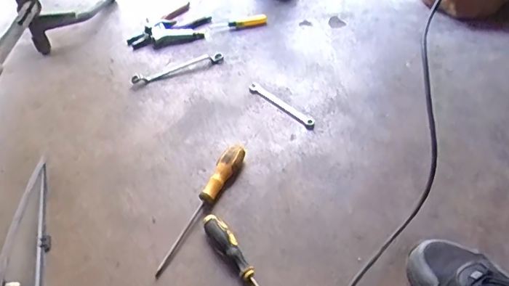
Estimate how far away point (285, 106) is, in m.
0.854
